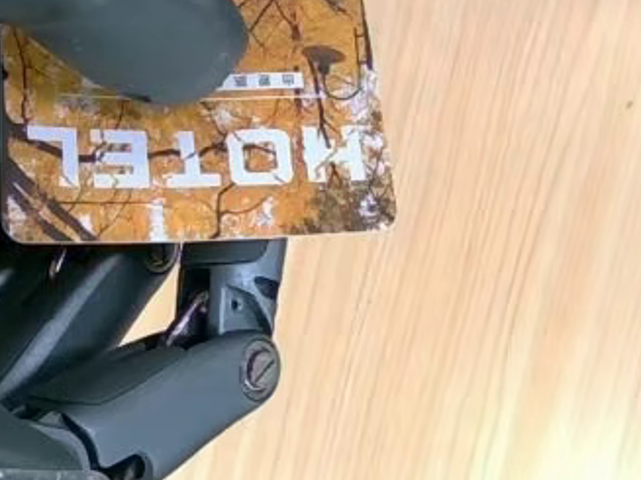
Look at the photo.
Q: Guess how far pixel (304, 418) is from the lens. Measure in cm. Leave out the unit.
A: 28.1
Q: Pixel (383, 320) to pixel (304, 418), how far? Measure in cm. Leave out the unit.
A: 4.2
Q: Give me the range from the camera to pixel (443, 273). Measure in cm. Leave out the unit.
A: 30.5
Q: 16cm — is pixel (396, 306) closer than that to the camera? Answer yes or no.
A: No.
